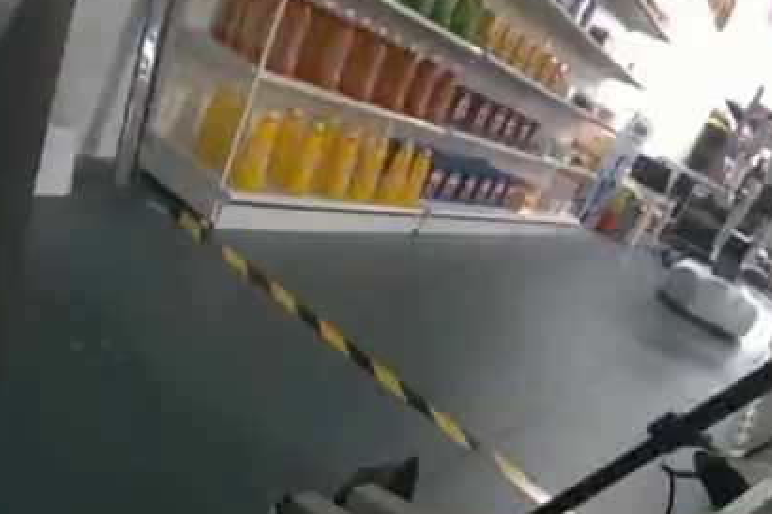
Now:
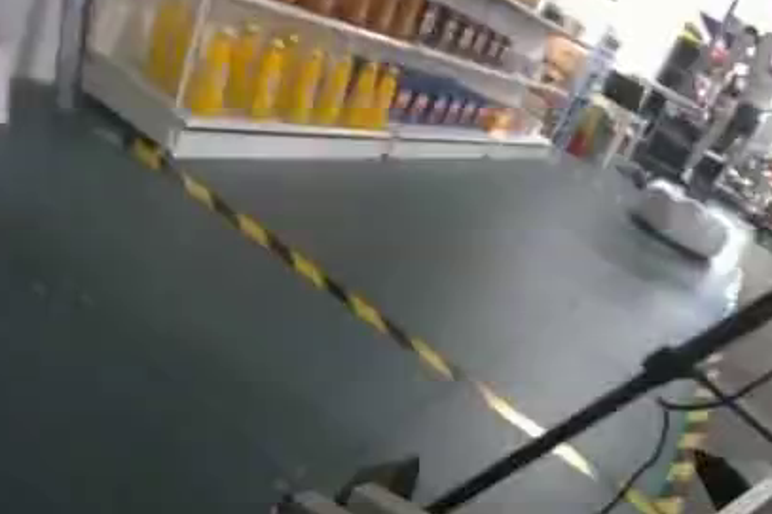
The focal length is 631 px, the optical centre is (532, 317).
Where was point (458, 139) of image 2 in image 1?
[488, 216]
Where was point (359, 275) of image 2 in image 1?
[384, 345]
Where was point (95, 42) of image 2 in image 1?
[155, 125]
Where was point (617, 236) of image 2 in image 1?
[643, 313]
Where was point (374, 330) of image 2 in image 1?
[394, 397]
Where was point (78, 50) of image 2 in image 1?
[139, 132]
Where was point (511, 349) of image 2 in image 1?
[531, 422]
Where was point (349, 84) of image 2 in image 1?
[385, 164]
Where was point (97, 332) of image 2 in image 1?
[125, 390]
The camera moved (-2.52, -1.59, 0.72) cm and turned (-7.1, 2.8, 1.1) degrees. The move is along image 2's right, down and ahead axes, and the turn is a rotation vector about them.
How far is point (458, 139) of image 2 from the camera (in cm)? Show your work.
Match in image 1: (488, 216)
Lens distortion: small
With the camera's turn undone = (488, 216) rotated by (7.1, -2.8, -1.1) degrees = (452, 134)
Parallax in x = 452 - 458 = -6 px, too small to triangulate
Estimated depth ≈ 327.2 cm
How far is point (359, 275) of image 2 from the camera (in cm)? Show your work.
Match in image 1: (384, 345)
Lens distortion: small
With the camera's turn undone = (384, 345) rotated by (7.1, -2.8, -1.1) degrees = (351, 270)
Parallax in x = 351 - 359 = -8 px, too small to triangulate
Estimated depth ≈ 160.8 cm
